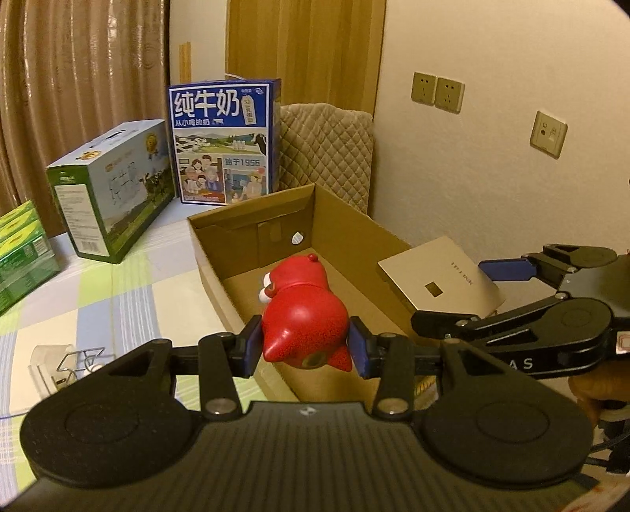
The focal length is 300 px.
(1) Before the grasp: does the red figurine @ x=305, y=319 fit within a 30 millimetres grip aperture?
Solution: nope
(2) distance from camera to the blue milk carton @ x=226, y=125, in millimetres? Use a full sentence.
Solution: Looking through the camera, the blue milk carton @ x=226, y=125 is about 533 millimetres away.
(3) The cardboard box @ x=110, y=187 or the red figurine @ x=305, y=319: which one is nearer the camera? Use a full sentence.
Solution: Depth-wise, of the cardboard box @ x=110, y=187 and the red figurine @ x=305, y=319, the nearer is the red figurine.
